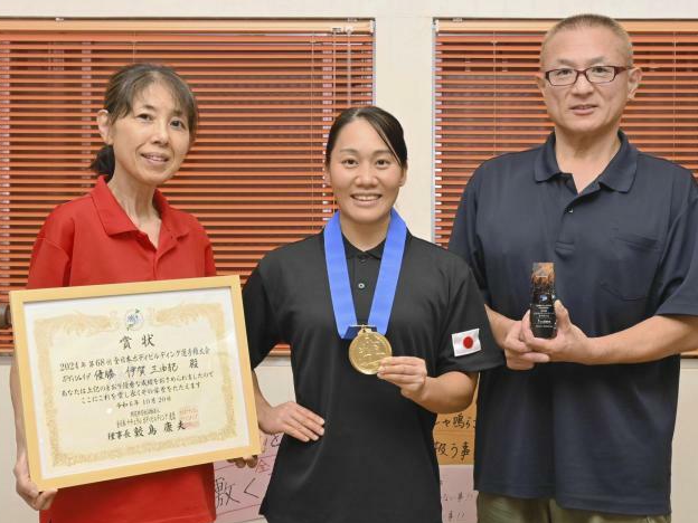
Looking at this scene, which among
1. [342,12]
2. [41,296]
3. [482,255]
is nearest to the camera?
[41,296]

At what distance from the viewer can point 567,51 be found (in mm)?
1885

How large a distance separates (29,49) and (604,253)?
255cm

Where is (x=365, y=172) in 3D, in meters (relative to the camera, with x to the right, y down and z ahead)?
(0.04, -0.21, 1.77)

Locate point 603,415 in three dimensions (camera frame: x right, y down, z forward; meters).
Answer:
(0.63, 0.38, 1.83)

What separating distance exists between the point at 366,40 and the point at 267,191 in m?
0.76

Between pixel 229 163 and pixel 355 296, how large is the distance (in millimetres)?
1610

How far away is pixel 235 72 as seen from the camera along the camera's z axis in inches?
125

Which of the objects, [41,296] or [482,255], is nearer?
[41,296]

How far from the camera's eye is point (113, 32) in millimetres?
3158

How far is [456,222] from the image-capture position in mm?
2083

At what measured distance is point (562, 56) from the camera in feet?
6.19

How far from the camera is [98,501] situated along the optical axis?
169 centimetres

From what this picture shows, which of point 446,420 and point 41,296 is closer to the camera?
point 41,296

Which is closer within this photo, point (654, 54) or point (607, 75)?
point (607, 75)

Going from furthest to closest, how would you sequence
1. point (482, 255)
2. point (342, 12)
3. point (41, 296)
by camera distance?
point (342, 12) > point (482, 255) > point (41, 296)

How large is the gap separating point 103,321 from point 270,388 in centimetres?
155

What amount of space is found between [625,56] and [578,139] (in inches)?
9.3

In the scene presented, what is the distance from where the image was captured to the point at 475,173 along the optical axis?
2093mm

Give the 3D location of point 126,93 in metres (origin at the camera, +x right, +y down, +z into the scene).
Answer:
(-0.53, -0.40, 1.80)

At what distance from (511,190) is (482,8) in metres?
1.45

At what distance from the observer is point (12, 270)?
321 centimetres

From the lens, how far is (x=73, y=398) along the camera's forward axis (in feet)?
5.43
